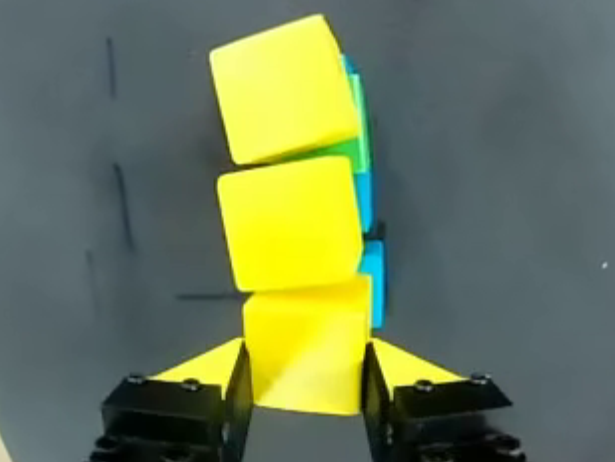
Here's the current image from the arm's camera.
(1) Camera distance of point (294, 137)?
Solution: 0.096m
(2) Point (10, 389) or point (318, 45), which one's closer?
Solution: Point (318, 45)
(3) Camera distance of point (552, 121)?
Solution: 0.161m
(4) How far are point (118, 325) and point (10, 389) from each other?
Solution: 0.159m
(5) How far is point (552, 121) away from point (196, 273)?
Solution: 0.186m
